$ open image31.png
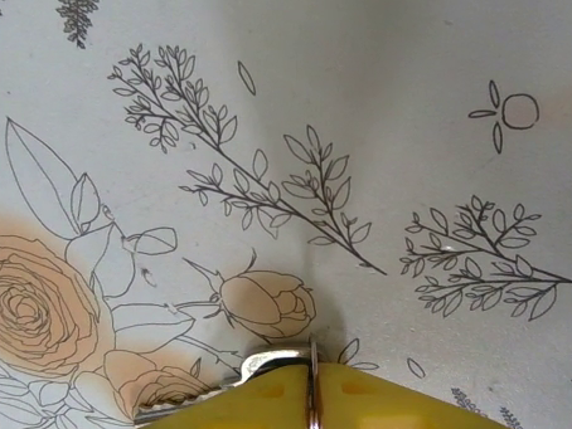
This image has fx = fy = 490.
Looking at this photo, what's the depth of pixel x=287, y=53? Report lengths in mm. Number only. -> 78
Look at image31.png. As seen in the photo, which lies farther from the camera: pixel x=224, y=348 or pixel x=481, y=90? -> pixel x=224, y=348
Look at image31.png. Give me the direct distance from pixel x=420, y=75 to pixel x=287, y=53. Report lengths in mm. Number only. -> 21
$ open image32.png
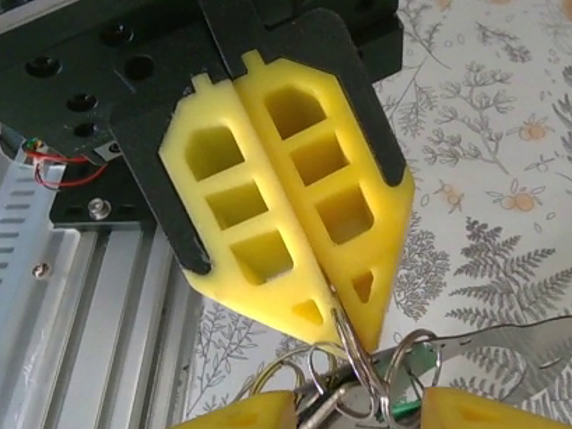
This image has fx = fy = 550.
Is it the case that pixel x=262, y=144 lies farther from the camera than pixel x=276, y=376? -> no
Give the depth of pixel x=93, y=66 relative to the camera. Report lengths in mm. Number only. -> 124
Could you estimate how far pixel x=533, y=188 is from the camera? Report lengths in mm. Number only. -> 328
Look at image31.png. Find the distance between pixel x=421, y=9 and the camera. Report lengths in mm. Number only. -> 71
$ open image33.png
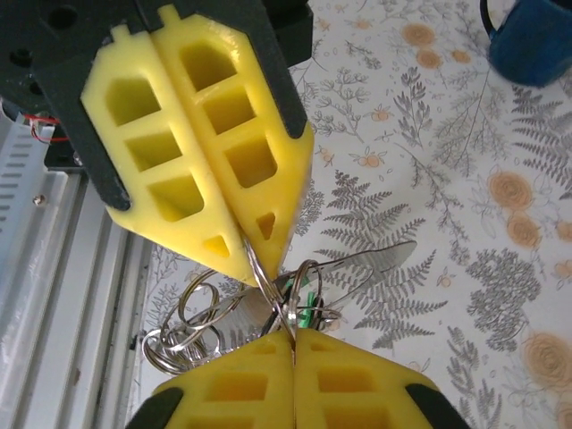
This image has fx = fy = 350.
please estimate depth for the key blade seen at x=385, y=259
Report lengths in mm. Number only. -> 290
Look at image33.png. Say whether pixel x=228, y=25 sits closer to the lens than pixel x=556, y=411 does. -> yes
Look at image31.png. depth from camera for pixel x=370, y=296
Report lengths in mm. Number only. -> 92
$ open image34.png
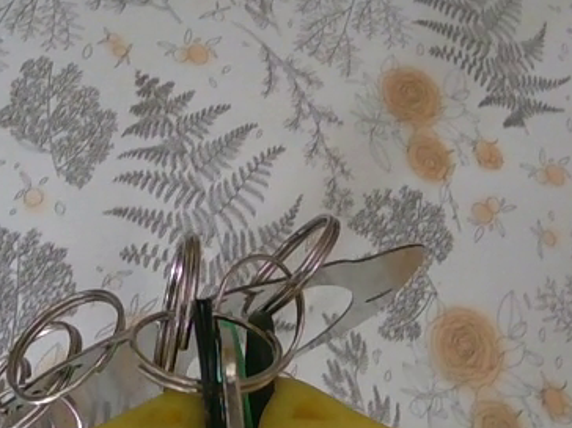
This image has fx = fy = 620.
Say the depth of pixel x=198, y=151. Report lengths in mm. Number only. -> 319
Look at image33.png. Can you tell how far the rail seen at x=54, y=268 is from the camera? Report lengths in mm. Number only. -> 279
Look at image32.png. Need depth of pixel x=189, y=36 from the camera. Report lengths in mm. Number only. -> 121
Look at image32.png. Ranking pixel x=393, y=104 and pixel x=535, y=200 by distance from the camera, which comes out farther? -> pixel x=393, y=104
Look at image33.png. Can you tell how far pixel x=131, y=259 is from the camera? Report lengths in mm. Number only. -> 290
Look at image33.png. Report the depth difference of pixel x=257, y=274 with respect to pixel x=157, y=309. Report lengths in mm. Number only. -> -183
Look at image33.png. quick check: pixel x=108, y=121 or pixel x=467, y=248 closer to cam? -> pixel x=108, y=121
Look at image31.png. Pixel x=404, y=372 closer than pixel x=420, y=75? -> no
